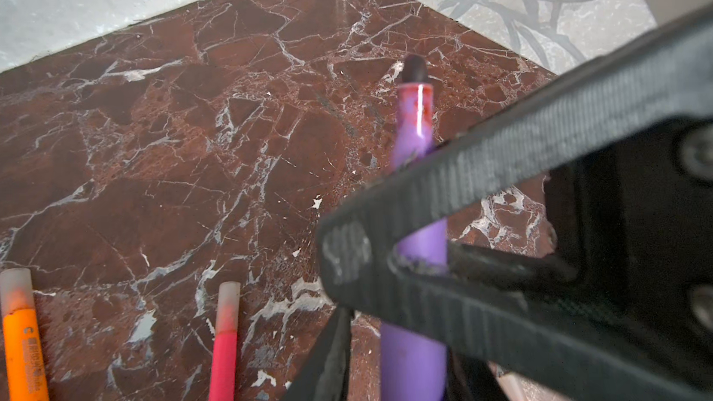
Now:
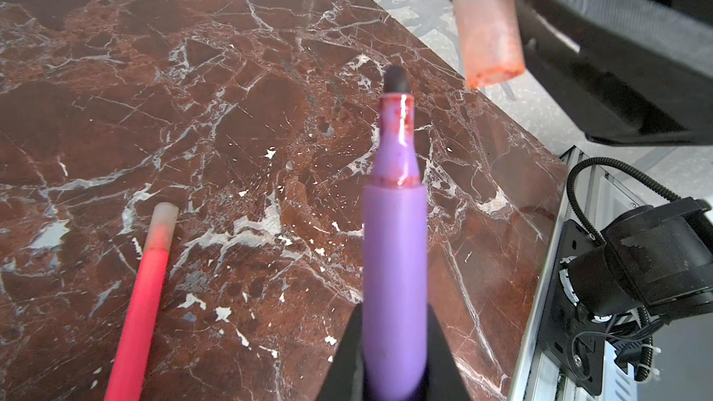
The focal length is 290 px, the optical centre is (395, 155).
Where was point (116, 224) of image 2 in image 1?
[192, 307]
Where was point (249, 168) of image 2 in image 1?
[299, 224]
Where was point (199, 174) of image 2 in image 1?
[255, 240]
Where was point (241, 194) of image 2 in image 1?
[295, 254]
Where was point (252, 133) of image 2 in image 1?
[297, 185]
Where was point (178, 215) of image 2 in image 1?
[241, 289]
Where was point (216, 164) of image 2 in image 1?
[268, 226]
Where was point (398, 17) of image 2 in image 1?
[432, 2]
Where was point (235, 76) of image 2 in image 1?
[275, 126]
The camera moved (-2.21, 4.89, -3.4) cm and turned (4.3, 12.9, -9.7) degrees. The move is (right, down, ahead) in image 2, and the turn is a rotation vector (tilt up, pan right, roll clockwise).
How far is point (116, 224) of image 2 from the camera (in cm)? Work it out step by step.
In image 1: (192, 307)
Lens distortion: small, but non-square pixels can throw off triangulation
Depth ≈ 21.5 cm
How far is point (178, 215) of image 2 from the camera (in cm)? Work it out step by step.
In image 1: (241, 289)
Lens distortion: small, but non-square pixels can throw off triangulation
Depth ≈ 23.5 cm
